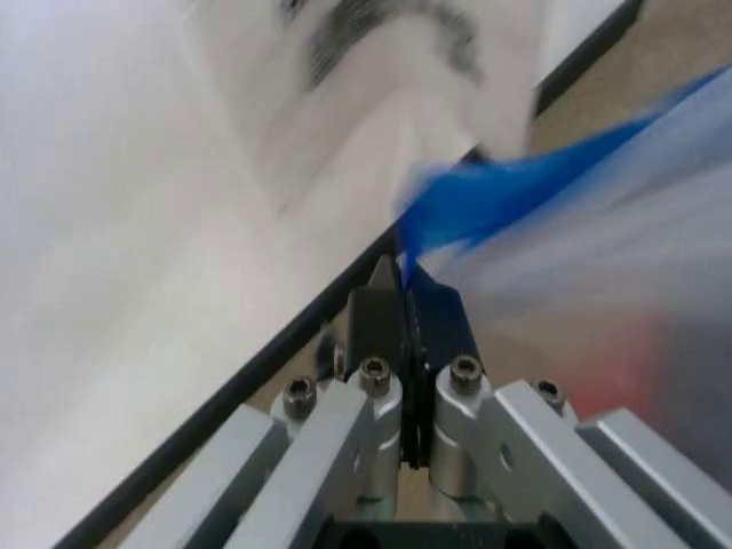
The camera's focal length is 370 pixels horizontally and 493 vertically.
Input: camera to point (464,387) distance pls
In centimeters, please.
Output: Roughly 8.8 cm.
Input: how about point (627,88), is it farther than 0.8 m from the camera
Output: nope
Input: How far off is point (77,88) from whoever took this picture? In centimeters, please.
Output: Point (77,88) sits about 22.0 cm away.
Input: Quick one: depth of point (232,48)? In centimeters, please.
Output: Somewhere near 24.4 cm.
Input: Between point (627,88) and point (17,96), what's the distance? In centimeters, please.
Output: Approximately 71.6 cm.
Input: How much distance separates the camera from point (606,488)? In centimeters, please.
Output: 6.0 cm from the camera.
